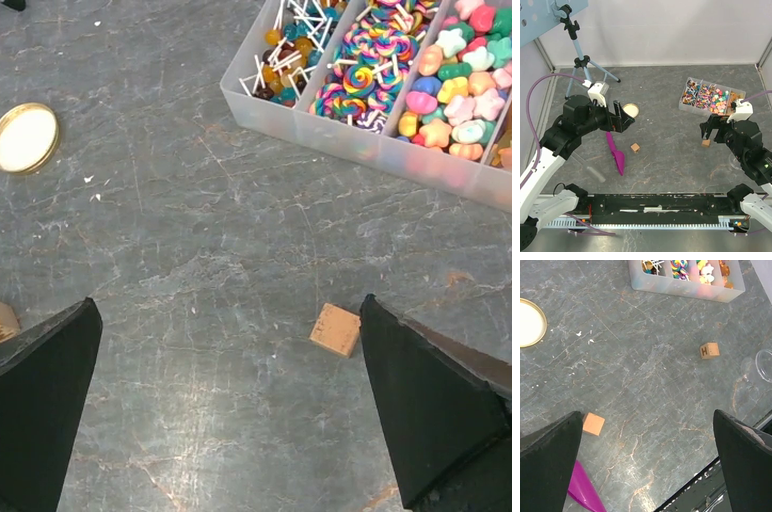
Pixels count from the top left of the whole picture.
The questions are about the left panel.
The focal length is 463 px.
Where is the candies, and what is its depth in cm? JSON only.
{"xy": [445, 74], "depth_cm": 36.4}
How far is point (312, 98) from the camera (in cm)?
39.1
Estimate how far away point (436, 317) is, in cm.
34.8
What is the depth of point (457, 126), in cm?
35.5
